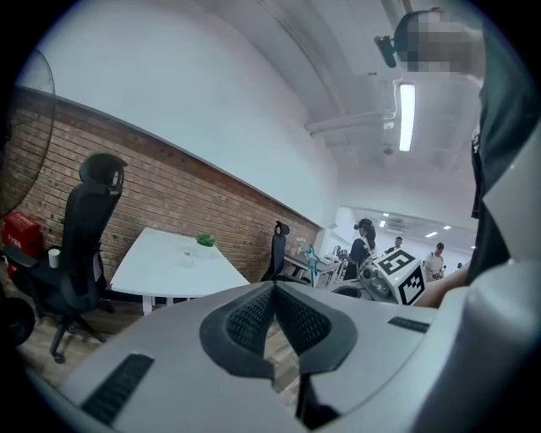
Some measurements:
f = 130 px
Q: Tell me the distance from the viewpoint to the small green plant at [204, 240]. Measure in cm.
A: Roughly 70.9 centimetres.
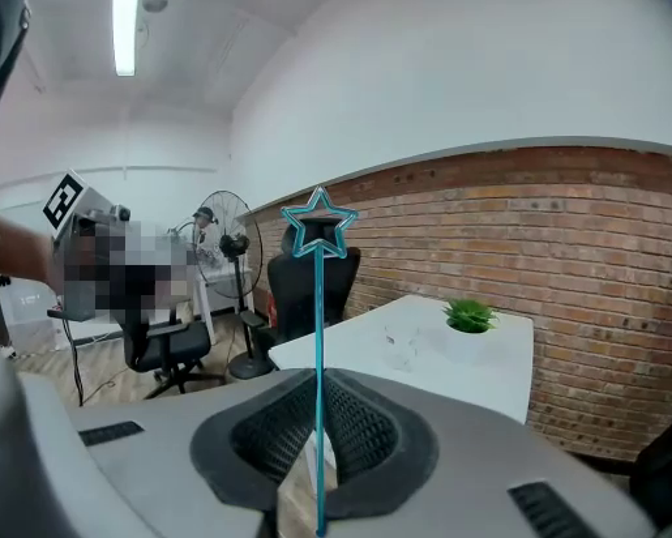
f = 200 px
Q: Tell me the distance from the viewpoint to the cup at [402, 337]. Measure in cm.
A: Roughly 44.0 centimetres.
